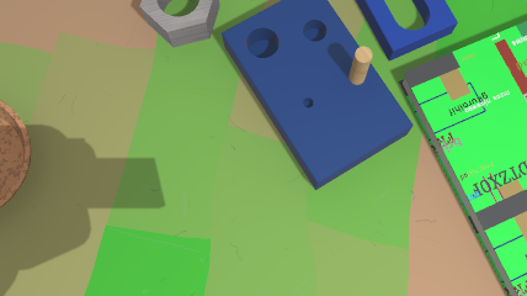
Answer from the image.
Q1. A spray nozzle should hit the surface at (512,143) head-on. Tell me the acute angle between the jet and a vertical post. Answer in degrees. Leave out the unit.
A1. 0

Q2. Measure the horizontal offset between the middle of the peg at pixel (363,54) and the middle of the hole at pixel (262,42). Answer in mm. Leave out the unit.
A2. 56

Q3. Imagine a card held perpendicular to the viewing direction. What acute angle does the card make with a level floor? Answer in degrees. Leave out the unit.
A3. 16

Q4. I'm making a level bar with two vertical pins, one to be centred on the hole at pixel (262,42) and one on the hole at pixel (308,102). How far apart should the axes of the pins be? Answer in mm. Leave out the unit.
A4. 44

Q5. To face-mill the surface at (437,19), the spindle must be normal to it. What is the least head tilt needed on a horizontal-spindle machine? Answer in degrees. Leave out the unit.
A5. 90

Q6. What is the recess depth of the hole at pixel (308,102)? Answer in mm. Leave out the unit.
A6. 5

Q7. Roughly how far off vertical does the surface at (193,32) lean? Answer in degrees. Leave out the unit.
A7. 0

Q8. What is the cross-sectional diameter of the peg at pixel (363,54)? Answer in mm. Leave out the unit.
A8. 9

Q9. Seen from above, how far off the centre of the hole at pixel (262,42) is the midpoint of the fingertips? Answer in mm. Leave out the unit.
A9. 154

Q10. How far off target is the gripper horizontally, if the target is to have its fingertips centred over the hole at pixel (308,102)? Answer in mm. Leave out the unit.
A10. 119

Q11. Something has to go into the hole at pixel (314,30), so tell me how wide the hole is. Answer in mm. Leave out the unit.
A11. 14

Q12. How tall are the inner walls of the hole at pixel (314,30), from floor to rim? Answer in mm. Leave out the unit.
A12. 10

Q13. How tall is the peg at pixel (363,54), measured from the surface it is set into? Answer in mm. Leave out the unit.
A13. 30

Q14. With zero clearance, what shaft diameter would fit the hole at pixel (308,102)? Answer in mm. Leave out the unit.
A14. 6

